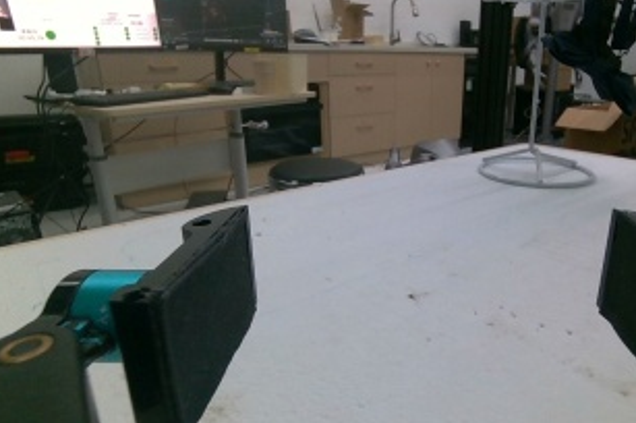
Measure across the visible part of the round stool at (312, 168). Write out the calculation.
True span: about 30.2 cm
Opposite edges: (270, 176), (354, 162)
Apparent span = sqrt((354 - 270)^2 + (176 - 162)^2) = 85 px
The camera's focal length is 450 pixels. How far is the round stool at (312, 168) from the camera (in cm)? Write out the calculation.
Depth = focal length * true span / apparent span = 450 * 30.2 / 85 = 159.9 cm
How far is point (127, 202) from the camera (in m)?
2.401
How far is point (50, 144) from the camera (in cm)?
214.3
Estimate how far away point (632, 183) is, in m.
0.513
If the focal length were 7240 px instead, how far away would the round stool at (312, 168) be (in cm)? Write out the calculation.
Depth = focal length * true span / apparent span = 7240 * 30.2 / 85 = 2572.3 cm
